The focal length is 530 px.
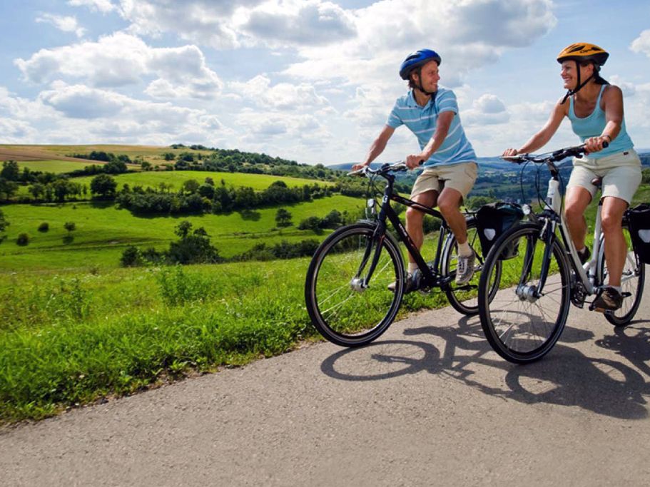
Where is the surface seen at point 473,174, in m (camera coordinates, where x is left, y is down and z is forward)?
(-1.37, -0.64, 4.97)

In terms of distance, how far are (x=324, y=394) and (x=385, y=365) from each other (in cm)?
71

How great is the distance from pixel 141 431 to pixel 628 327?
4282 millimetres

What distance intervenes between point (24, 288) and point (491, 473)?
12846 mm

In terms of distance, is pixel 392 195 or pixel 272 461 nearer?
pixel 272 461

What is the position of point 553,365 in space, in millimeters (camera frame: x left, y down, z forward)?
(-1676, 896, 3948)

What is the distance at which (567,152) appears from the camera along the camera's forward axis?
4.16 meters

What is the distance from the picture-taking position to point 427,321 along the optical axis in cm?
512

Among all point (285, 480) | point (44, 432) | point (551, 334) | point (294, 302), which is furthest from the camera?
point (294, 302)

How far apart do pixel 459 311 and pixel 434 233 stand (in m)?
0.84

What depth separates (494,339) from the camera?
3.81 meters

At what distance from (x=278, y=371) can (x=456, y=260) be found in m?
2.29

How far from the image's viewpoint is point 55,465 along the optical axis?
8.62ft

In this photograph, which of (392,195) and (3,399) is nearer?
(3,399)

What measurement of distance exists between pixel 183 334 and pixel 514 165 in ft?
10.3

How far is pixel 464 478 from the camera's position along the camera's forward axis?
2493 millimetres

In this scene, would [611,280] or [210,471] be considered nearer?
[210,471]

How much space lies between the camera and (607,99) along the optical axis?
14.2 feet

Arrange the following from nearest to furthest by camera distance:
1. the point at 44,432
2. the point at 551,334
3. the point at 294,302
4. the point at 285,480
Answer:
the point at 285,480 → the point at 44,432 → the point at 551,334 → the point at 294,302

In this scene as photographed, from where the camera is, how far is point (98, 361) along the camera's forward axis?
12.0 feet

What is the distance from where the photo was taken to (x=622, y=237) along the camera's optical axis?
436 centimetres

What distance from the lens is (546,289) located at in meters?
4.12

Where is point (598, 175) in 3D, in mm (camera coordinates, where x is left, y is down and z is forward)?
(-2307, -571, 4537)
